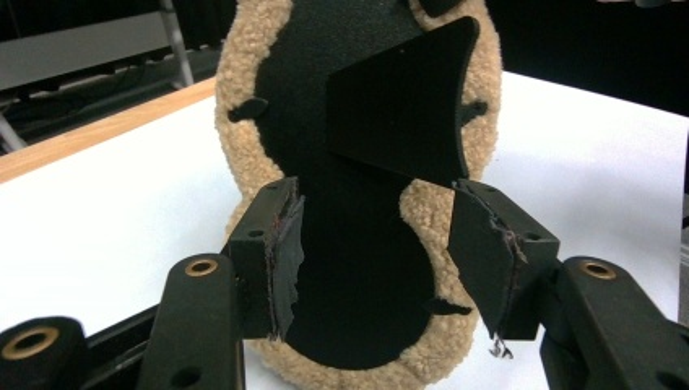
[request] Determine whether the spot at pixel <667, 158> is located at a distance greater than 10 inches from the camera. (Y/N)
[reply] Y
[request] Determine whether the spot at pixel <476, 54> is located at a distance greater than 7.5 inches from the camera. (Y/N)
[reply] N
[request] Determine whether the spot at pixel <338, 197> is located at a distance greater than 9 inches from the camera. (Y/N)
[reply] N
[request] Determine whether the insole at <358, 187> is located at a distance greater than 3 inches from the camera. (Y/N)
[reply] Y
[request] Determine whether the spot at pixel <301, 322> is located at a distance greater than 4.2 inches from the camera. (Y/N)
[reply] Y
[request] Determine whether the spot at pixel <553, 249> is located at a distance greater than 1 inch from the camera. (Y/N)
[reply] Y
